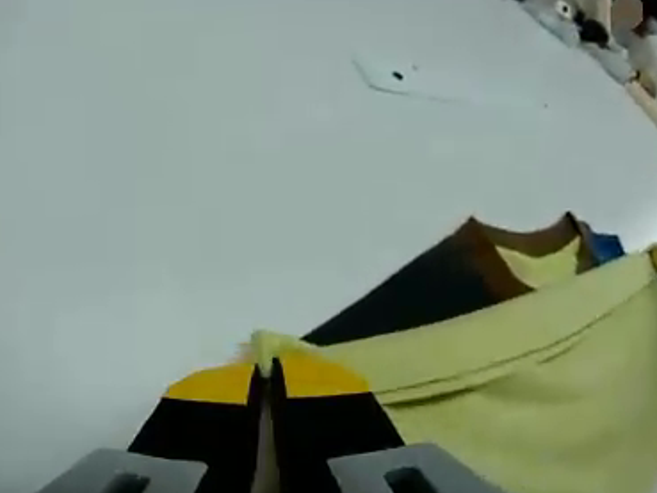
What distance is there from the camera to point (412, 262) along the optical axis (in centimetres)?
17.5

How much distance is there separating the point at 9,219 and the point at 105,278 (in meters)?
0.056

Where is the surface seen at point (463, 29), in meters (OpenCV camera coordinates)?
(0.197, -0.281, 0.428)

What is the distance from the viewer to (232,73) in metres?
0.216

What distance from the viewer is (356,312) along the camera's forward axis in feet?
0.501

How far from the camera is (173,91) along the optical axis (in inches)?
7.57

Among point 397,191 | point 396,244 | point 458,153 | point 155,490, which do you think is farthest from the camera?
point 458,153

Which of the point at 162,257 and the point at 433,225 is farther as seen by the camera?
the point at 433,225

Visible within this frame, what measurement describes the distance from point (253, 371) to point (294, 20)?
0.961 ft

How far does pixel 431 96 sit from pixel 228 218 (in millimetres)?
203

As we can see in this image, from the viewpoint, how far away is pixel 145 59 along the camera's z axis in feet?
0.655

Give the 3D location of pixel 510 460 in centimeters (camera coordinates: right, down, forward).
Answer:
(7.4, 8.5, 11.9)

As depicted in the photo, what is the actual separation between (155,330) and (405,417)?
9.5 centimetres

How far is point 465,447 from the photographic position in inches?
4.68

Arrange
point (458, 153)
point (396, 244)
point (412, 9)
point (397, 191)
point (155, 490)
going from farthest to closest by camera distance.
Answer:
point (412, 9) > point (458, 153) > point (397, 191) > point (396, 244) > point (155, 490)

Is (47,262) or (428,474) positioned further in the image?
(47,262)

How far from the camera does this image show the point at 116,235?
138 mm

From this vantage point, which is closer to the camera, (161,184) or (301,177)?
(161,184)

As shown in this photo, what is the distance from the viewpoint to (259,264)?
155 mm

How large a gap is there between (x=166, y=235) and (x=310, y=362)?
0.082 metres

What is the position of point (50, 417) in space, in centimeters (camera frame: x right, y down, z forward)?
(-9.0, 6.4, 9.4)

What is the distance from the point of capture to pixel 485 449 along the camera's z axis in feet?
0.393

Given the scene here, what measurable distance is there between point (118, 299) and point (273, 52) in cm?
20.4
